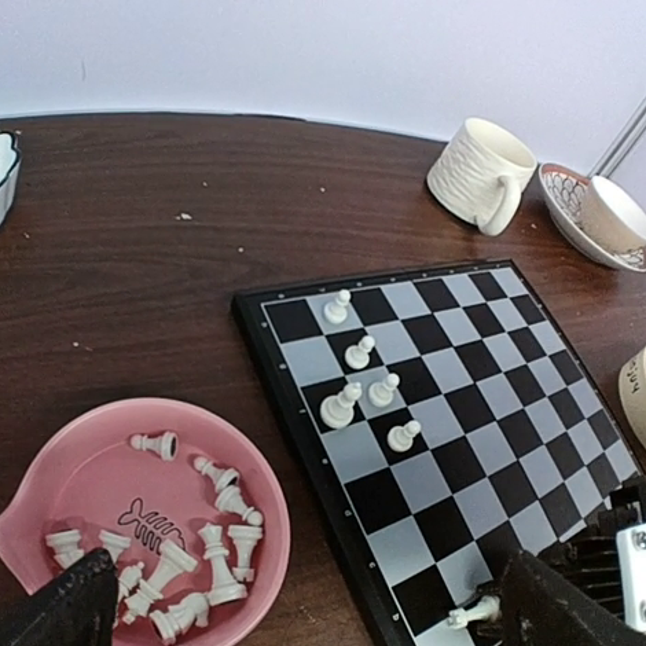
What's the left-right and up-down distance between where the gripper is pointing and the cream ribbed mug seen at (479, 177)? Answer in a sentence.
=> Shift 16.7 centimeters to the right and 6.3 centimeters up.
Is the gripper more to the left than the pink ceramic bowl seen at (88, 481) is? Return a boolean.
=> false
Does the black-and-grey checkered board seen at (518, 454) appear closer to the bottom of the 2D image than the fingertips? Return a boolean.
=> False.
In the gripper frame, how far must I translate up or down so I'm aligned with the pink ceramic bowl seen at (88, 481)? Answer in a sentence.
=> In the gripper frame, the vertical correction needed to align with the pink ceramic bowl seen at (88, 481) is 6.7 centimeters down.
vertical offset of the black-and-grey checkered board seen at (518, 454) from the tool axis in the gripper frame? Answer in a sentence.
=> For the arm to point straight at the black-and-grey checkered board seen at (518, 454), its up/down shift in the gripper frame is 10.4 centimeters down.
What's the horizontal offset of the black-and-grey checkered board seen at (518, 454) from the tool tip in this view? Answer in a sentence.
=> It's 14.4 centimeters to the right.
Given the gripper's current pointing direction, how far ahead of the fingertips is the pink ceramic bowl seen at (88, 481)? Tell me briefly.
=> Still 10.2 centimeters.
